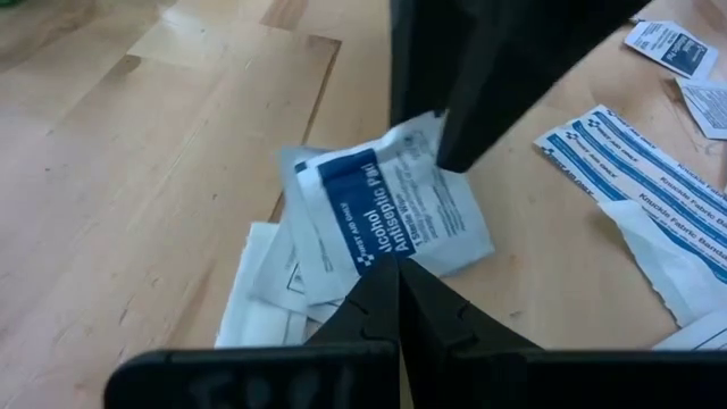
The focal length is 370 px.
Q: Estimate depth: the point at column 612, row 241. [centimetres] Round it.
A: Its depth is about 13 cm.
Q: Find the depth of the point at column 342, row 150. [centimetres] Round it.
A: About 13 cm from the camera.
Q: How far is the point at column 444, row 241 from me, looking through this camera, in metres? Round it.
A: 0.12 m, roughly.
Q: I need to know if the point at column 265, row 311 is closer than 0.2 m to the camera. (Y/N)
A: Y
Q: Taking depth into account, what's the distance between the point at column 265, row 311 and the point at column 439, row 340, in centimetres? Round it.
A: The distance is about 6 cm.
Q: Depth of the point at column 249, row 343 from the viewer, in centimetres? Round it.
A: Close to 10 cm.
